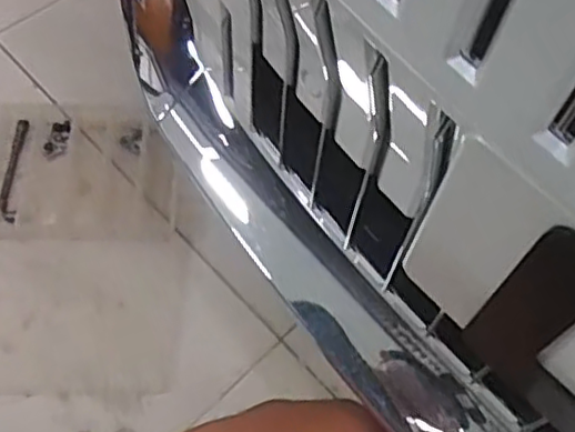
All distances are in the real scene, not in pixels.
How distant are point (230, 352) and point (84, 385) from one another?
0.159 meters

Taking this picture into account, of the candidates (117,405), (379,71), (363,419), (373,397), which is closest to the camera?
(379,71)

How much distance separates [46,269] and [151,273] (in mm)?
122

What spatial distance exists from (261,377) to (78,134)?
38.5cm

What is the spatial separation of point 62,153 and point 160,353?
29.0cm

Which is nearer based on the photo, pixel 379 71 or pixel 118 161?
pixel 379 71

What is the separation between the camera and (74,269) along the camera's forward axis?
847 millimetres

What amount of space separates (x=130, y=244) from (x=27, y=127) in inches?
8.37

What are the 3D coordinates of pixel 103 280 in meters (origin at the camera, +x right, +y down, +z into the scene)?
(-0.213, 0.073, 0.847)

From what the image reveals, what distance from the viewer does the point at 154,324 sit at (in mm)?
833

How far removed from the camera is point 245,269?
0.843m

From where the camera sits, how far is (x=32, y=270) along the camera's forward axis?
846 millimetres

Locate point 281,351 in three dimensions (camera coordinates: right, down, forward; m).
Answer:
(-0.007, 0.149, 0.826)

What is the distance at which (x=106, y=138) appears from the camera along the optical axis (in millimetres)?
929

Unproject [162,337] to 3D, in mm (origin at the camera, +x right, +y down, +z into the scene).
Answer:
(-140, 134, 828)

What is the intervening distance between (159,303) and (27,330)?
0.484 ft

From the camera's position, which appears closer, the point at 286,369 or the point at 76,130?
the point at 286,369

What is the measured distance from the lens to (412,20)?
27.6cm

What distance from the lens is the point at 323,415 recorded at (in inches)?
23.96

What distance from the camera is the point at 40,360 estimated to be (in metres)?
0.806

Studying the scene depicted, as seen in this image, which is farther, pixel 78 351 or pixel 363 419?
pixel 78 351

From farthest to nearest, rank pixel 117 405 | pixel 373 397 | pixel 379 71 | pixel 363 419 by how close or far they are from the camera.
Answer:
pixel 117 405, pixel 363 419, pixel 373 397, pixel 379 71

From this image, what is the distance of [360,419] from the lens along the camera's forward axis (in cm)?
62.4
